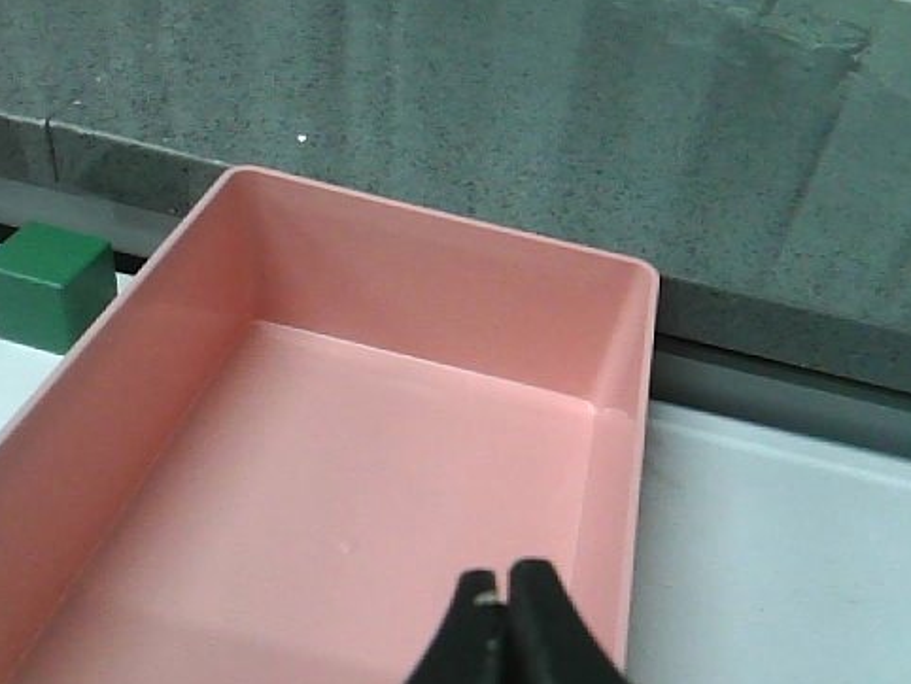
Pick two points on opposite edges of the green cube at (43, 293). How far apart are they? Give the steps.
Actual span ≈ 6.6 cm
Edge pixels: (31, 344), (59, 228)
Span in the image = √((59 − 31)² + (344 − 228)²) = 119 px
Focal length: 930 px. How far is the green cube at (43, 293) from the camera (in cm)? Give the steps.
Distance from the camera = focal length × actual span ÷ span in the image = 930 × 6.6 ÷ 119 = 51.6 cm
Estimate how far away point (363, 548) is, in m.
0.449
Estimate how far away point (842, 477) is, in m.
0.557
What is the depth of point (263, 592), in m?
0.423
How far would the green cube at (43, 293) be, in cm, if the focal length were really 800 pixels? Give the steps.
Distance from the camera = focal length × actual span ÷ span in the image = 800 × 6.6 ÷ 119 = 44.4 cm
